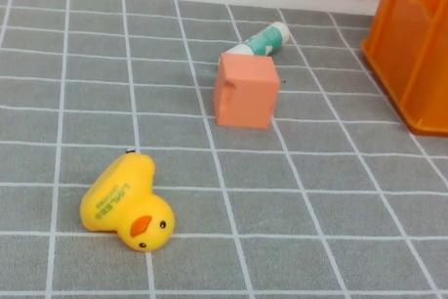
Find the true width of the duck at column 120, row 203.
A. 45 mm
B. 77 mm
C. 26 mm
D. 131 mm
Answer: A
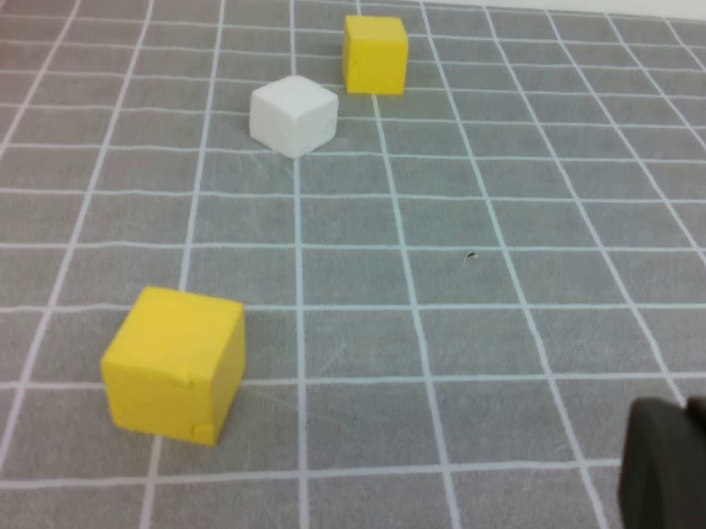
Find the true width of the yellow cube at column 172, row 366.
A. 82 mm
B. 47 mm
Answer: B
